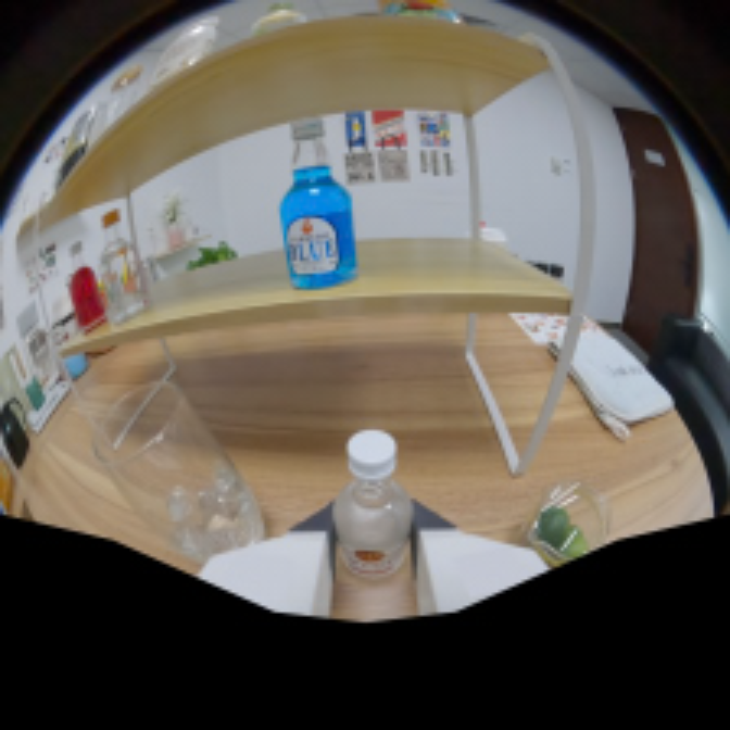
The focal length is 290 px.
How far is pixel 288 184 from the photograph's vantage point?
1588 millimetres

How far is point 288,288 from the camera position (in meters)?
0.16

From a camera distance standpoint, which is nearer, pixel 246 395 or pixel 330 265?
pixel 330 265

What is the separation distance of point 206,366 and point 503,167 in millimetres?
2088

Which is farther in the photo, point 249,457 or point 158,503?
point 249,457

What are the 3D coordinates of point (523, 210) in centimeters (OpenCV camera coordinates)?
(112.7, -112.3, 156.9)

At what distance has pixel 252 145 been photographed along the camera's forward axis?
4.593ft

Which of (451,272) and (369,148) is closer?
(451,272)

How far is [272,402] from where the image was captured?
12.75 inches

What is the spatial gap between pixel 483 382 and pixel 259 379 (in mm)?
288

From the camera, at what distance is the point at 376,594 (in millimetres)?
142

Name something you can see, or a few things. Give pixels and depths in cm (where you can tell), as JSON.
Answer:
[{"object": "white wall", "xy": [523, 164], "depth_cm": 136.8}, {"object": "dark door", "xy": [659, 213]}, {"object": "wooden table", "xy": [311, 408], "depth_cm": 30.9}, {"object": "blue bottle", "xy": [314, 226], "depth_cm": 12.6}, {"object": "small clear bottle", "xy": [369, 519]}, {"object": "pale wooden shelf", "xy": [399, 275], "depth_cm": 15.7}]

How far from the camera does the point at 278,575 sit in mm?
62

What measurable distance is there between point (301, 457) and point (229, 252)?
1.36 metres

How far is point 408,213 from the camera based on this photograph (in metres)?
1.68

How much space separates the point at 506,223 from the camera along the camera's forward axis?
1645mm

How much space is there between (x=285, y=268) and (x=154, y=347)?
509mm

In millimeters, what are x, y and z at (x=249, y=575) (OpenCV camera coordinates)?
(-33, 59, 59)
